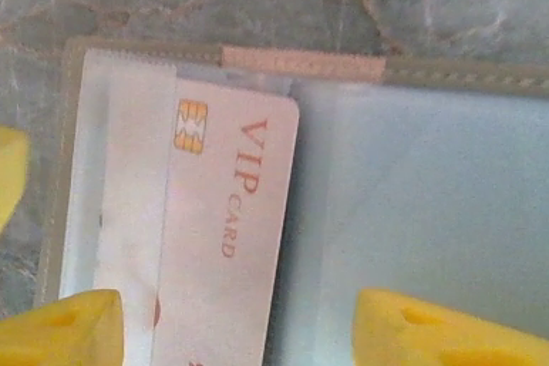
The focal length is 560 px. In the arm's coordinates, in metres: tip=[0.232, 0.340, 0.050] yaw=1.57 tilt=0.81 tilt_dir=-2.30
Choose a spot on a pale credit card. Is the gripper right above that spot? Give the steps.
Pale credit card: pixel (235, 134)
Spot straight below the gripper: (334, 274)
Error right in the picture ≈ -0.016 m
Error up in the picture ≈ 0.030 m
Picture right, in the arm's axes = (cos(yaw), sin(yaw)) = (cos(1.57), sin(1.57)) = (0.001, 1.000)
Picture up, in the arm's axes = (-sin(yaw), cos(yaw)) = (-1.000, 0.001)
Move = error right × picture right + error up × picture up = -0.016 × (0.001, 1.000) + 0.030 × (-1.000, 0.001) = (-0.030, -0.016) m
Target = tip + move = (0.232, 0.340) + (-0.030, -0.016) = (0.202, 0.324) m
Length of the move = √((-0.030)² + (-0.016)²) = 0.034 m
Lined up (within 0.02 m)? 0.034 ≥ 0.02, so no
